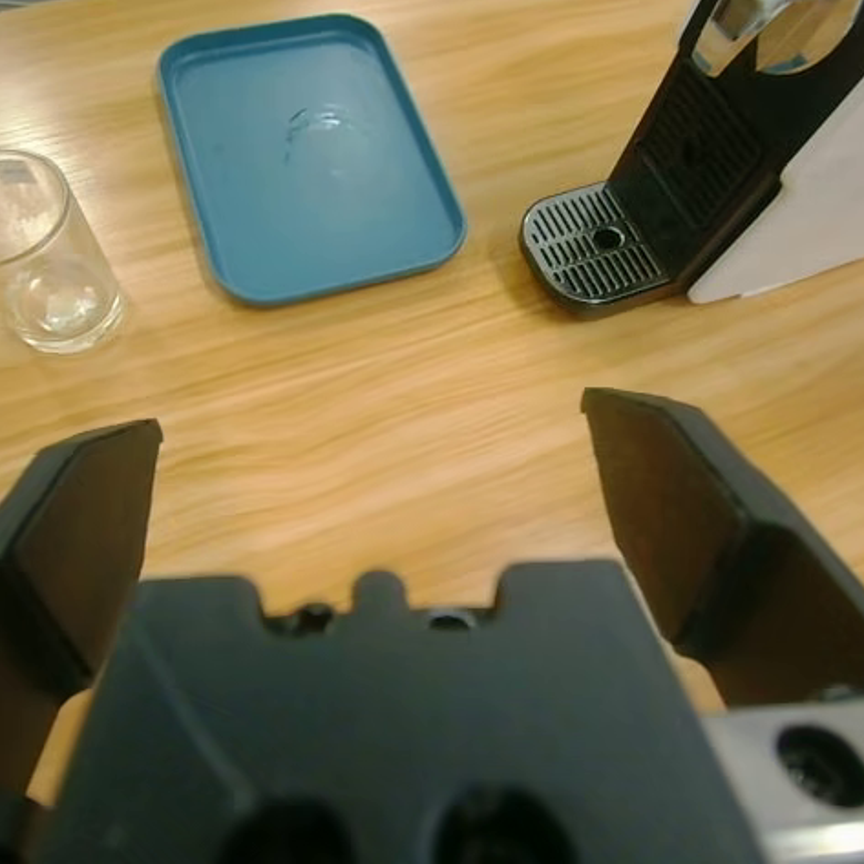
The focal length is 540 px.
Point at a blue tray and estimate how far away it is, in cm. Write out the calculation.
Pixel: (320, 189)
Edge pixels: (189, 186), (420, 122)
Span in the image = sqrt((420 - 189)^2 + (186 - 122)^2) = 240 px
Actual span: about 17.0 cm
Distance = focal length * actual span / span in the image = 540 * 17.0 / 240 = 38.2 cm
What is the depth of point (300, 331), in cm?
33.6
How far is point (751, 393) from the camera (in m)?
0.34
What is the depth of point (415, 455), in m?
0.31
